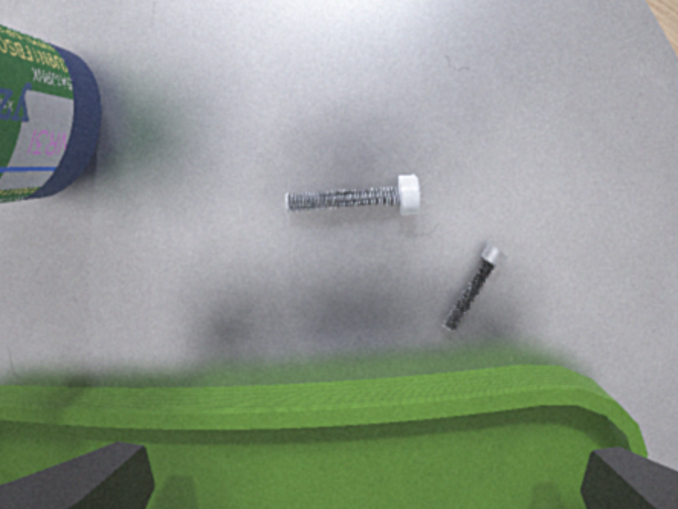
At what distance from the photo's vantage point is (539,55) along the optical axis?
11.2 centimetres

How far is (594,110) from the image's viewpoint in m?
0.114

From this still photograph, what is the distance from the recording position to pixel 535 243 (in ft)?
0.395

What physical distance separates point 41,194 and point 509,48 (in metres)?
0.133

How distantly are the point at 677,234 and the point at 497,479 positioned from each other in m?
0.093

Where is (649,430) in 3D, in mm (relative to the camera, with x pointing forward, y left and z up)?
(128, -104, -58)

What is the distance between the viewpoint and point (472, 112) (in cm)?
11.6

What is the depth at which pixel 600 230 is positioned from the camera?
119 millimetres

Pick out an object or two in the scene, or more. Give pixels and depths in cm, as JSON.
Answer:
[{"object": "bolt", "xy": [475, 286], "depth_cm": 11.8}]

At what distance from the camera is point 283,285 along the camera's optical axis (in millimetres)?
125

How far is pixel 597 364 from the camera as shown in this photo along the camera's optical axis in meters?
0.125

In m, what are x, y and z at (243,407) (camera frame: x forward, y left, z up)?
(0.116, 0.025, -0.039)

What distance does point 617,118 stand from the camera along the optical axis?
0.114m
